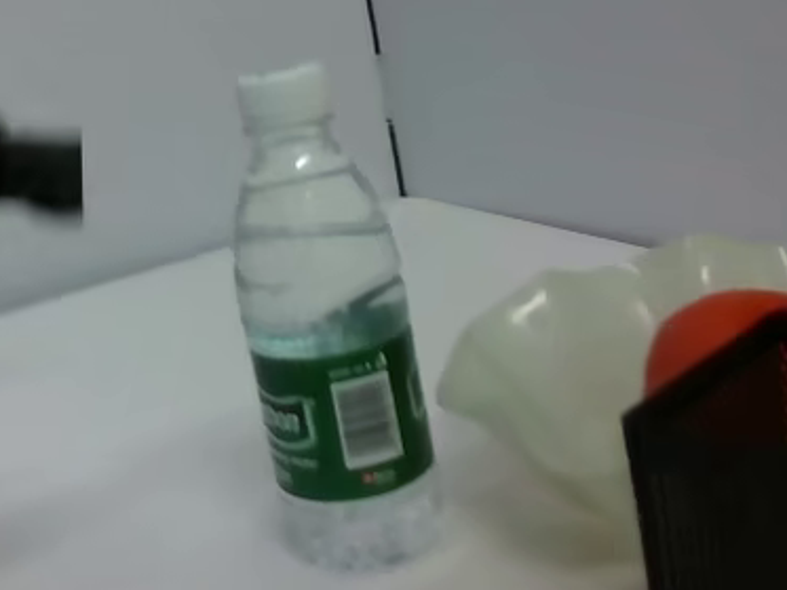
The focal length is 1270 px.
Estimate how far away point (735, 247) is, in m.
0.549
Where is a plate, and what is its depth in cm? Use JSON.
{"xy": [555, 367], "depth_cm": 52.0}
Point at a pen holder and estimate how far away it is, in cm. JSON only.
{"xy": [766, 494], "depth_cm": 26.5}
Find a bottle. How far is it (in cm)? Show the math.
Position in the image: (336, 346)
Edge pixels: (279, 71), (372, 568)
Apparent span = √((372 - 279)² + (568 - 71)²) = 506 px
Physical span ≈ 17.9 cm
Distance = focal length × physical span / apparent span = 1270 × 17.9 / 506 = 44.9 cm
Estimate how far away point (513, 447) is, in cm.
42.9
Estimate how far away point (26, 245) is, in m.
0.902
